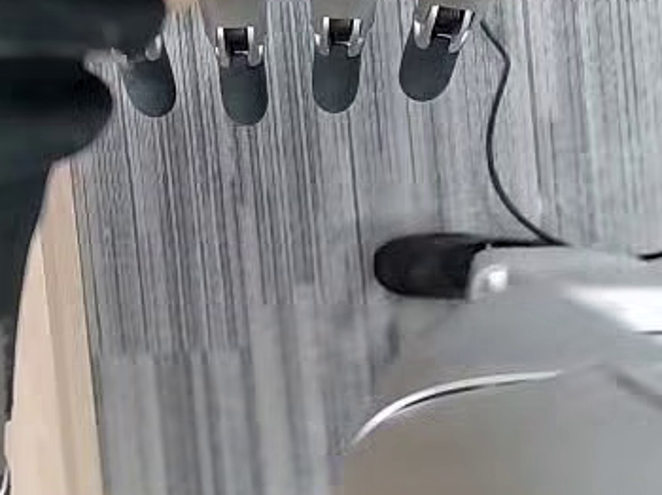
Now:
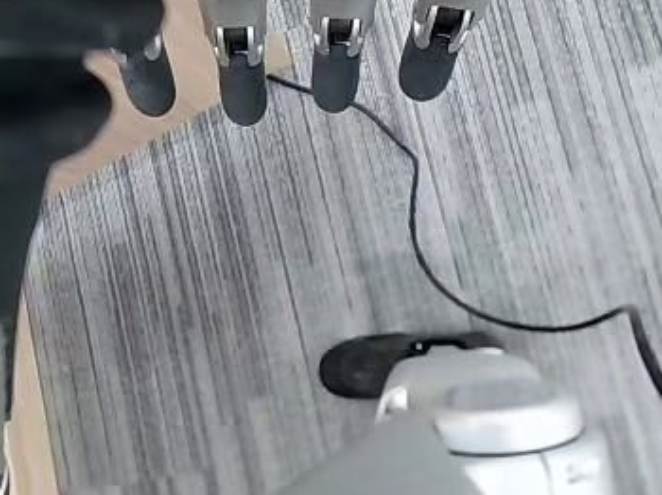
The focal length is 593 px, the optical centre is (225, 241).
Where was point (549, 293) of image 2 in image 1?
[633, 209]
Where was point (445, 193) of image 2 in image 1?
[539, 89]
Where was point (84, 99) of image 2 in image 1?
on the gripper
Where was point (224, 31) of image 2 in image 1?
on the gripper
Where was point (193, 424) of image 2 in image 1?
[233, 302]
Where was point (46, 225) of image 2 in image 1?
hidden
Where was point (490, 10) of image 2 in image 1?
out of view
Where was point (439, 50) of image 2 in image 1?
on the gripper
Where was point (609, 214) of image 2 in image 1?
out of view
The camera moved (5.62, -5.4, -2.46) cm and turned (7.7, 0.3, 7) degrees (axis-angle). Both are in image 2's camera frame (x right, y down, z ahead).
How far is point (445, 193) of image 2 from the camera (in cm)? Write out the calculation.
In image 1: (539, 89)
Lens distortion: small
With the camera's turn undone = (539, 89) rotated by (-7.7, -0.3, -7) degrees = (511, 136)
Shift in x = 511 - 445 = 66 px
Pixels from centre = 511 - 225 = 286 px
Depth = (focal length × move right - pixels from centre × move ahead) / shift = (593 × 5.62 - 286 × (-2.46)) / 66 = (3332.66 - (-703.56)) / 66 = 4036.22 / 66 = 61.2 cm
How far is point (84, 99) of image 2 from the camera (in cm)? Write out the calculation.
In image 1: it moves with the camera, so can't triangulate
Estimated depth ≈ 6.2 cm
